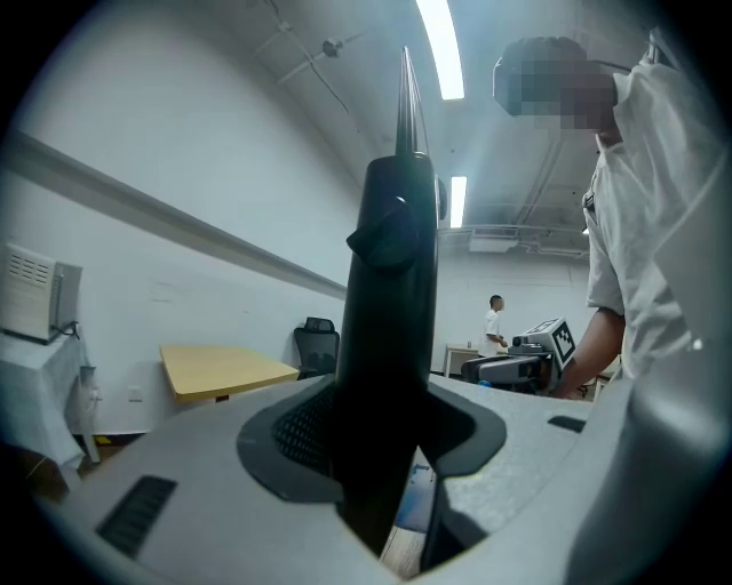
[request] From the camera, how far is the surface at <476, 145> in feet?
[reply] approximately 5.7 feet
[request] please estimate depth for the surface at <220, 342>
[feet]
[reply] approximately 3.3 feet
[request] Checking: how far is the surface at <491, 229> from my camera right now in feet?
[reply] approximately 10.1 feet
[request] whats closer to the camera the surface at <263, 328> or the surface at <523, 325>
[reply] the surface at <263, 328>
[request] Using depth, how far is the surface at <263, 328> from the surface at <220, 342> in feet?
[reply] approximately 1.3 feet
